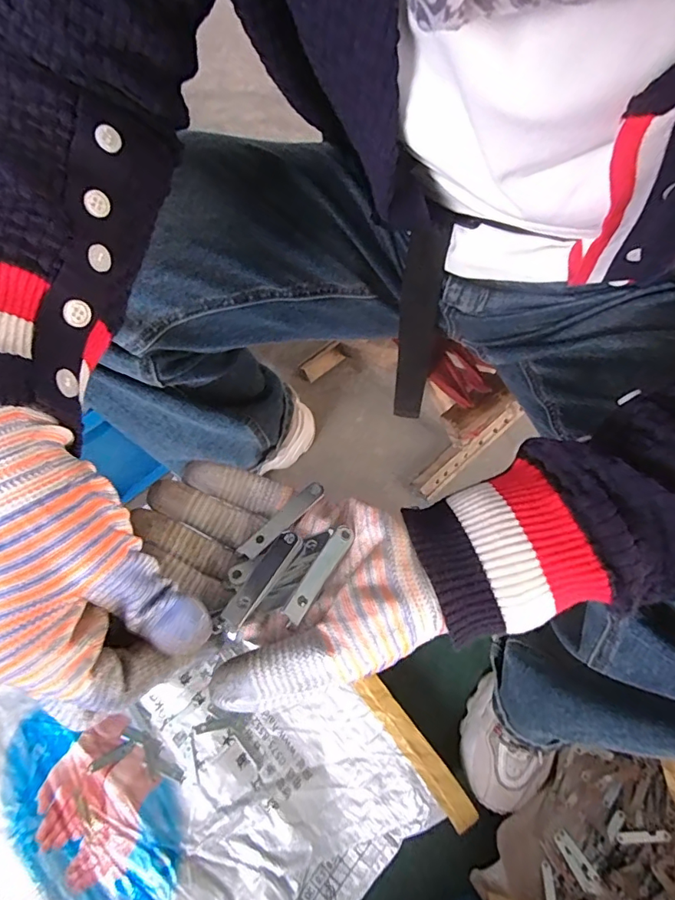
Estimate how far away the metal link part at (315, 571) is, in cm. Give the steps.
Endpoints: (348, 528), (288, 622)
Physical size ≈ 5.2 cm
Size in pixels = sqrt((348 - 288)^2 + (622 - 528)^2) = 112 px
Focal length ≈ 490 px
Depth = focal length * physical size / size in pixels = 490 * 5.2 / 112 = 22.8 cm
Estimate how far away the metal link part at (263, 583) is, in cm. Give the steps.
Endpoints: (291, 532), (219, 627)
Physical size ≈ 5.3 cm
Size in pixels = sqrt((291 - 219)^2 + (627 - 532)^2) = 119 px
Depth = focal length * physical size / size in pixels = 490 * 5.3 / 119 = 21.8 cm
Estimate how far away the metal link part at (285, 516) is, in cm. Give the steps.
Endpoints: (244, 557), (319, 485)
Physical size ≈ 5.2 cm
Size in pixels = sqrt((319 - 244)^2 + (557 - 485)^2) = 104 px
Depth = focal length * physical size / size in pixels = 490 * 5.2 / 104 = 24.5 cm
